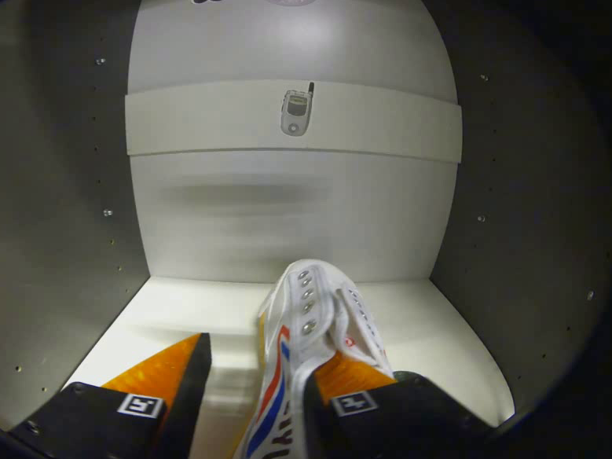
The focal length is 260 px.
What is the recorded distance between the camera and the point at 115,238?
0.189 meters

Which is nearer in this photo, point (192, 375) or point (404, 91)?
point (192, 375)

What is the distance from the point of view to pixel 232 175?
220 mm

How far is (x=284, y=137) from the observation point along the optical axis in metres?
0.211

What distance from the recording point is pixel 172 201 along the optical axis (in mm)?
224

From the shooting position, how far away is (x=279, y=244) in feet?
0.829

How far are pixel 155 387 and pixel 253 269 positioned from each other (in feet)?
0.632

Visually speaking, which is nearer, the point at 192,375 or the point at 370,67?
the point at 192,375

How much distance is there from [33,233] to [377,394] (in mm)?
205

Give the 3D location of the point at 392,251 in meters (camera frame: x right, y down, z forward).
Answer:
(0.095, 0.027, 0.269)

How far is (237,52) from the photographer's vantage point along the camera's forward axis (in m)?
0.175

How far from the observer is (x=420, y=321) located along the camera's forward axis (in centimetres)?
21.7

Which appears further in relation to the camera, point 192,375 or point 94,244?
point 94,244

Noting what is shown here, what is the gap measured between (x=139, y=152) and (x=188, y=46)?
0.133 m

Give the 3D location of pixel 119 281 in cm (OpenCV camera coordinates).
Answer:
(-17.4, 5.9, 19.3)

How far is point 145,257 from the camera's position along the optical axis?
246mm

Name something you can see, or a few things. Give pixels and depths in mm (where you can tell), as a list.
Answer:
- pale shelf floor (449,328): 202 mm
- white shoe (304,328)
- shoe cabinet (17,210)

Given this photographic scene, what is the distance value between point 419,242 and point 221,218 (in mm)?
212
